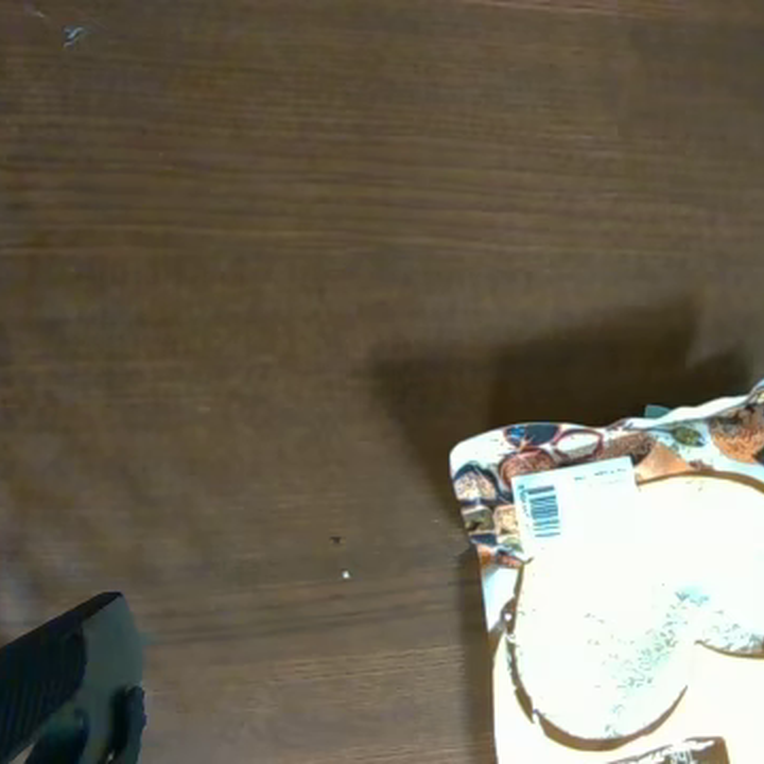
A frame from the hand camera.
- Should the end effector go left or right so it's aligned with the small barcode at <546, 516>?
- right
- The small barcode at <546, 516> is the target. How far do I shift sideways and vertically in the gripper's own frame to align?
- right: 27mm and down: 98mm
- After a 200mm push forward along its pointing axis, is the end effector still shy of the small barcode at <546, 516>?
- no
